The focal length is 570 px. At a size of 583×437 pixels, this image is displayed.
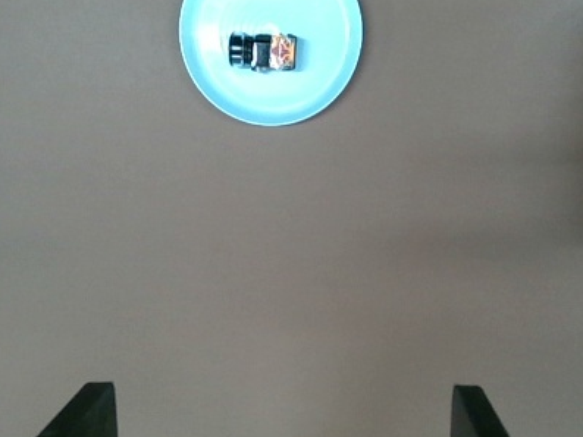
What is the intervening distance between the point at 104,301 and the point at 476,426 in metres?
0.606

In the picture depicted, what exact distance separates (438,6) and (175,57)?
0.278 meters

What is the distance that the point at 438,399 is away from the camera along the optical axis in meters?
0.662

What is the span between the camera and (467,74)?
0.576 metres

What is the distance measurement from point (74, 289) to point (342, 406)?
0.342 meters

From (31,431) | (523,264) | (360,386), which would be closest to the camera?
(523,264)

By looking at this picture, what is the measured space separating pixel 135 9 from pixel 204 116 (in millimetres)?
131

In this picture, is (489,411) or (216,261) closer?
(489,411)

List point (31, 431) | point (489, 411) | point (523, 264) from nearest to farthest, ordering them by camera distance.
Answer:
point (489, 411) < point (523, 264) < point (31, 431)

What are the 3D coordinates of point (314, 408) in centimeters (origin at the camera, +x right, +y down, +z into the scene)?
(2.9, 22.5, 68.0)

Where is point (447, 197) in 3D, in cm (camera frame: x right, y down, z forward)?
(16.9, -2.3, 60.7)

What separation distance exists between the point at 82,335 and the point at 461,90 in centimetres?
51.3

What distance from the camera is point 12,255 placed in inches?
26.44

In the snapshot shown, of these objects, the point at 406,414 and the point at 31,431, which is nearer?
the point at 406,414

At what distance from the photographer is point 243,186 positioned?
62.7 centimetres

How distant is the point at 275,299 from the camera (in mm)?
653

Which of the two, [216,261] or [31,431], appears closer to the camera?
[216,261]

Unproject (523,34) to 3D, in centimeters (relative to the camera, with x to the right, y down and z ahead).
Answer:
(23.7, -18.8, 56.1)

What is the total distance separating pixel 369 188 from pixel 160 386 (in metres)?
0.343

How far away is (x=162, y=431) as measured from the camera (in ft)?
2.317

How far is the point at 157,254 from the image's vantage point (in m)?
0.654

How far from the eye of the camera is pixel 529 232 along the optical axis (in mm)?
607

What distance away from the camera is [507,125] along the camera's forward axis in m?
0.584
